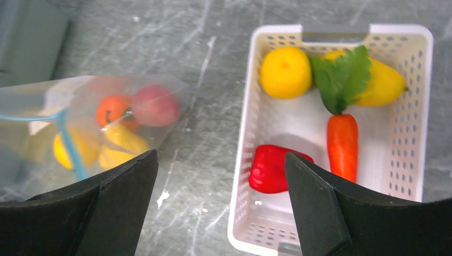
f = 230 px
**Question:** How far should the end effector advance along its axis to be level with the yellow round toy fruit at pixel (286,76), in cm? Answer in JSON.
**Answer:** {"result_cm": 17.0}

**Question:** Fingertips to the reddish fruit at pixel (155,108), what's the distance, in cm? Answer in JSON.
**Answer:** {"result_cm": 25.1}

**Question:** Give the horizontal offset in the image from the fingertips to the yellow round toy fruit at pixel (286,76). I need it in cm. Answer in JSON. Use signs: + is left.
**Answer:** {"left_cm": -8.0}

